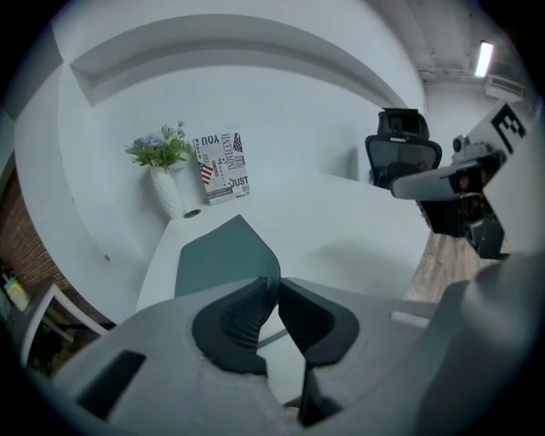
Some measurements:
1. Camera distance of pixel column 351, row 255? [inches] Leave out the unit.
7.8
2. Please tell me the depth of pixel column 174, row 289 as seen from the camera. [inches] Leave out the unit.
6.1
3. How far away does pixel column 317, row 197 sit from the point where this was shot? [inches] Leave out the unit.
17.2
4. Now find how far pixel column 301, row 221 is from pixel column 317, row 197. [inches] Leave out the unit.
6.7
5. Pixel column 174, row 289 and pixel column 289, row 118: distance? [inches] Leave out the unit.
29.2
